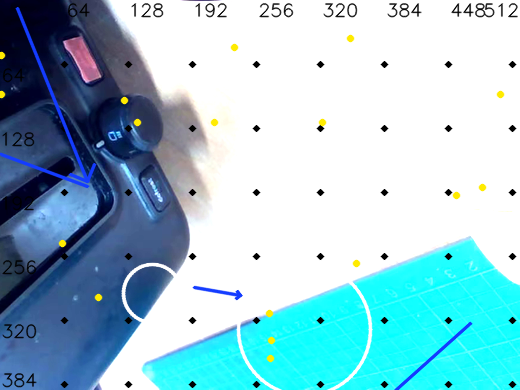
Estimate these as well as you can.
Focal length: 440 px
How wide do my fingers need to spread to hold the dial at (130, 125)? 37 mm
